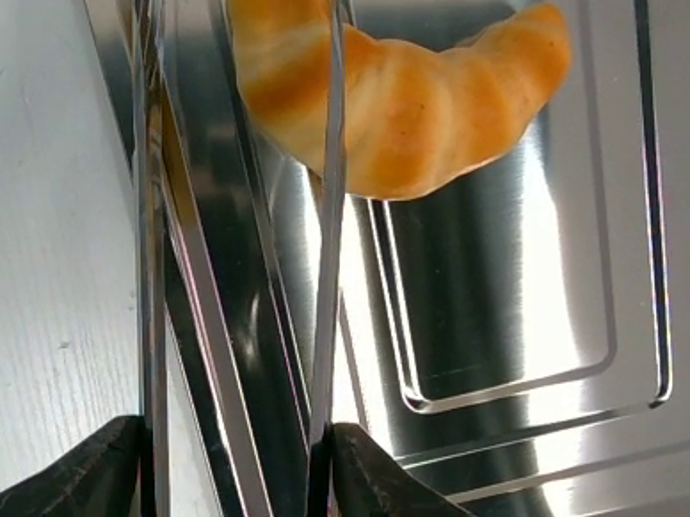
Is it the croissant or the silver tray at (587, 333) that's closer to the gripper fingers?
The croissant
